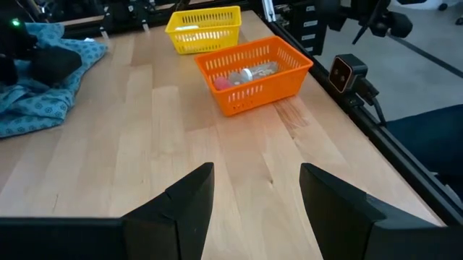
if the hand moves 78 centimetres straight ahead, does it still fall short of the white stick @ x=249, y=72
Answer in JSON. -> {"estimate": false}
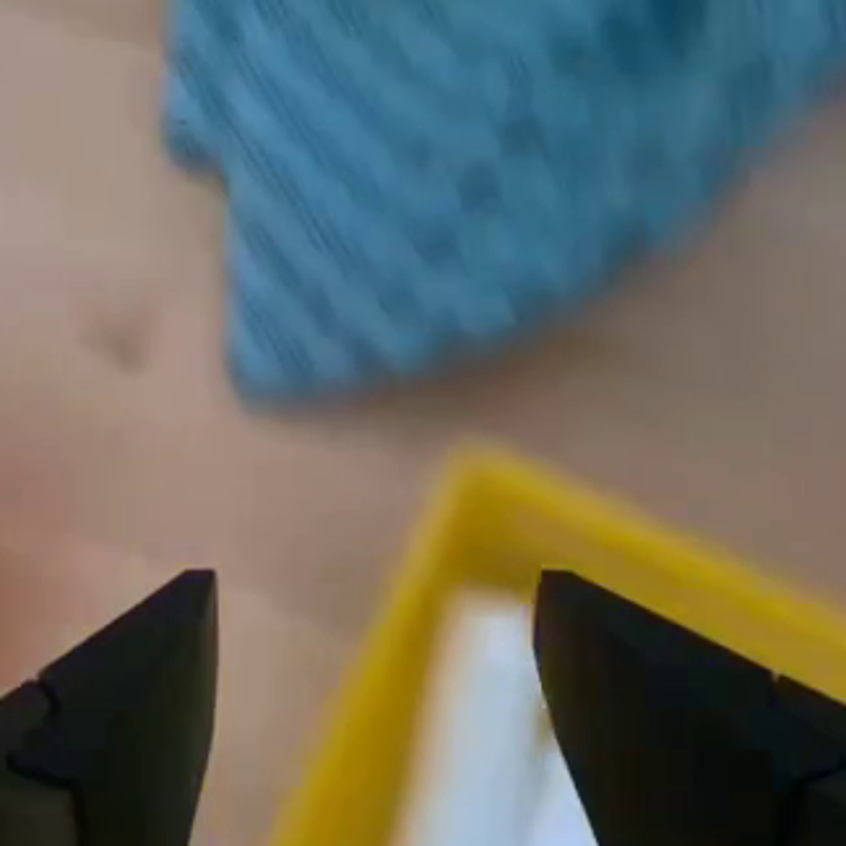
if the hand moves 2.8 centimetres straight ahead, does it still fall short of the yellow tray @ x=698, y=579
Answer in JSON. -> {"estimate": true}
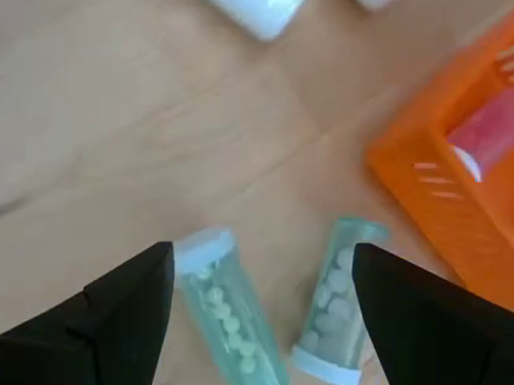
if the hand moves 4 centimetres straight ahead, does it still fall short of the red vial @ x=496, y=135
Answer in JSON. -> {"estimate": true}
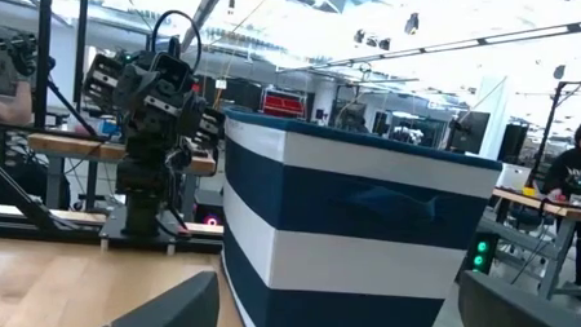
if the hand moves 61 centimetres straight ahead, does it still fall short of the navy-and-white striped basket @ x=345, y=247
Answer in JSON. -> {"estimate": false}
